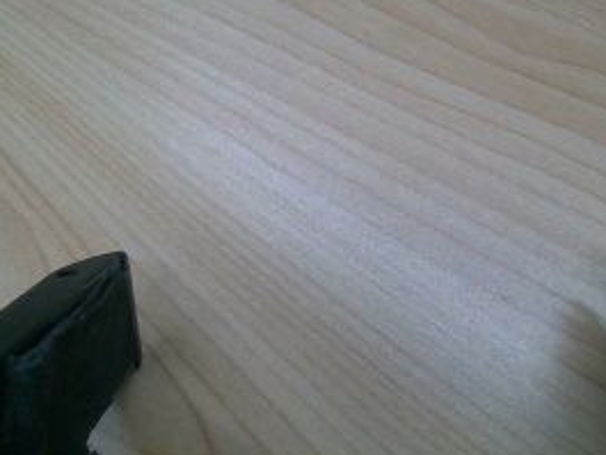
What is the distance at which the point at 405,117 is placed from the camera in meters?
0.120

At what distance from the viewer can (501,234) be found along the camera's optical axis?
105mm

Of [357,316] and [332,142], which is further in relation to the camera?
[332,142]

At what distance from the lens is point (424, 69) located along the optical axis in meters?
0.128

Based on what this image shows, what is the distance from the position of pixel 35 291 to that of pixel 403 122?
3.39 inches

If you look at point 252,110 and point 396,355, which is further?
point 252,110

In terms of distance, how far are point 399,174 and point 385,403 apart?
5.0cm

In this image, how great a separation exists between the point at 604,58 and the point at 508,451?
0.341 feet

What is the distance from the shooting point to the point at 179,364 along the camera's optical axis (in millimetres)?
96

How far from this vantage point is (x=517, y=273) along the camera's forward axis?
0.329 feet

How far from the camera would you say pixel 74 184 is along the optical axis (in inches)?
4.57

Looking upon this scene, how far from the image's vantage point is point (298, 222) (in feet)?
0.356

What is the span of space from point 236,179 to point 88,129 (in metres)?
0.040

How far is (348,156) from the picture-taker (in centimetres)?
11.6

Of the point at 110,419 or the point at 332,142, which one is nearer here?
the point at 110,419

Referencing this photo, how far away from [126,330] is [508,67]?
110 millimetres

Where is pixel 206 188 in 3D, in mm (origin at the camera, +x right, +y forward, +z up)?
(-21, 114, 9)

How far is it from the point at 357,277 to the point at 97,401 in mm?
52

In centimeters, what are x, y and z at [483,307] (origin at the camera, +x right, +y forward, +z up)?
(3.6, 9.7, -1.6)

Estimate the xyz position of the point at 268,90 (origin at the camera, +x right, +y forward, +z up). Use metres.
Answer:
(-0.008, 0.127, 0.035)

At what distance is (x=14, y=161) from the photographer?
0.120m
